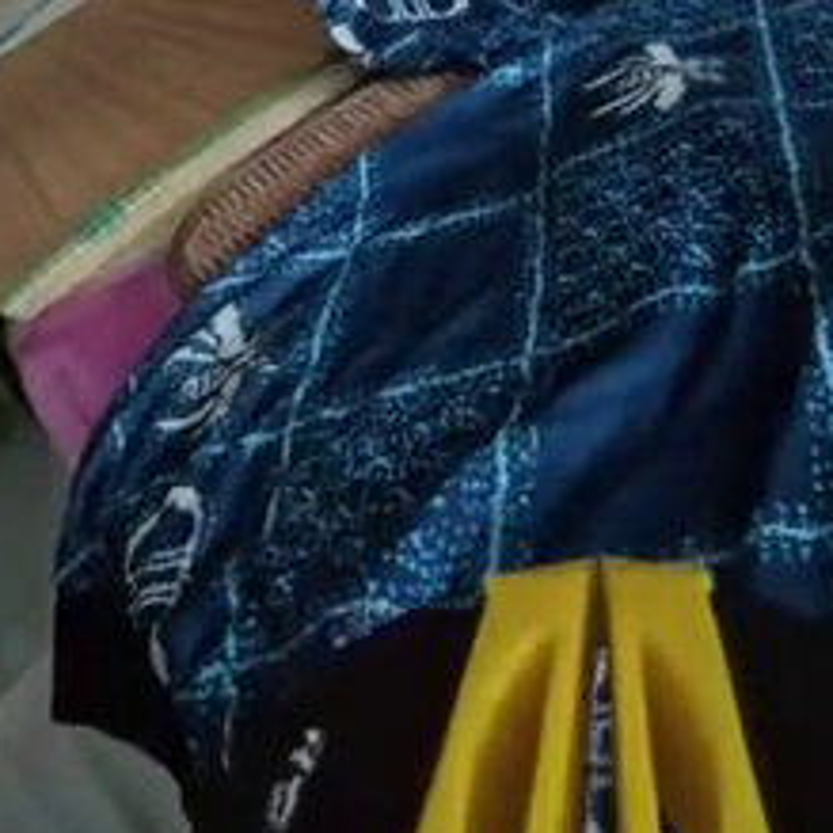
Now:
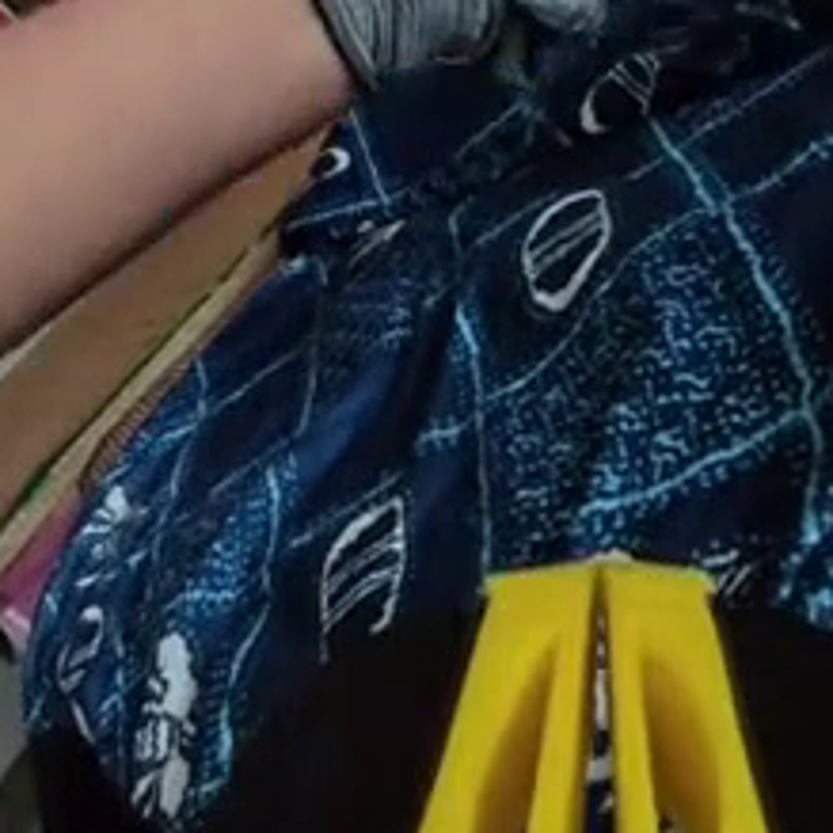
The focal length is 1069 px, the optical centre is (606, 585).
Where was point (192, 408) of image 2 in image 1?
[344, 226]
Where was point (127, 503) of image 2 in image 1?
[243, 337]
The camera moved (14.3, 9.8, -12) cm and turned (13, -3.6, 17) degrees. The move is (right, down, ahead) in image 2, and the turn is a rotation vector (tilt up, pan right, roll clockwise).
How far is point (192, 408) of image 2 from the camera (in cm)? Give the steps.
In image 1: (344, 226)
Lens distortion: too large to triangulate
Depth by eye ≈ 67.3 cm
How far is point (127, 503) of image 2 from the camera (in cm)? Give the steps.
In image 1: (243, 337)
Lens distortion: too large to triangulate
Depth by eye ≈ 62.7 cm
